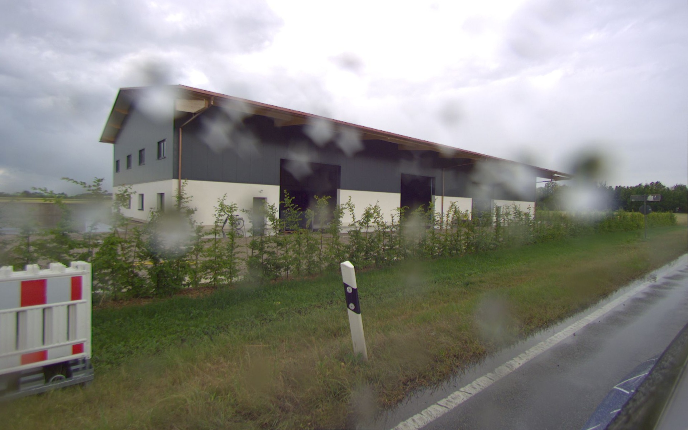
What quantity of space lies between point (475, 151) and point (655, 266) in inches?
1053

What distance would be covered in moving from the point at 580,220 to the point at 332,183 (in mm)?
40021

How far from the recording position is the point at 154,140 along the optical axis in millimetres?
24835

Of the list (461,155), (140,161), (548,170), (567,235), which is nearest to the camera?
(567,235)

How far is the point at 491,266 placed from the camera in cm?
1122

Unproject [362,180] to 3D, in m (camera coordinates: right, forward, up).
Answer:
(2.03, 31.96, 2.67)

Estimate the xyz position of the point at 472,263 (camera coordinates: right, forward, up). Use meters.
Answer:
(4.31, 11.55, -1.63)

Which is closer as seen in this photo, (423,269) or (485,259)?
(423,269)

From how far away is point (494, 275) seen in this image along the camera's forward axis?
893 centimetres

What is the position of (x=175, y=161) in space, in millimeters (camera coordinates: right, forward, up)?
(-9994, 21679, 2888)

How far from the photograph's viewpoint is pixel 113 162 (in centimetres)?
3782

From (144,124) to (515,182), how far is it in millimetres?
47965

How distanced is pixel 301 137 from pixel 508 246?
58.0 feet

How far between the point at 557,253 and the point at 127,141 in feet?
111

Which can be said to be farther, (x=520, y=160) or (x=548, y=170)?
(x=548, y=170)

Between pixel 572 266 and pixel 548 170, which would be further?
pixel 548 170

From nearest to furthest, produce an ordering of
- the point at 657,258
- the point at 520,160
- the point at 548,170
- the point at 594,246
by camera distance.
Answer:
the point at 657,258
the point at 594,246
the point at 520,160
the point at 548,170

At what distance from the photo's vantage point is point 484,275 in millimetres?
9202

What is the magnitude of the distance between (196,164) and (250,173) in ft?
12.3

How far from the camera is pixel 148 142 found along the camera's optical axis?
26254 millimetres

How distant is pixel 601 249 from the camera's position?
50.4 ft

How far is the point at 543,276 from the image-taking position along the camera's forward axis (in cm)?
798

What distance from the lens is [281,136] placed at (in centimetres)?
2641
